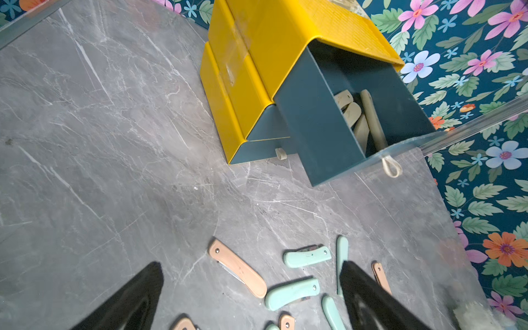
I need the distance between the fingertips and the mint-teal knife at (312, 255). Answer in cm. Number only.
25.5

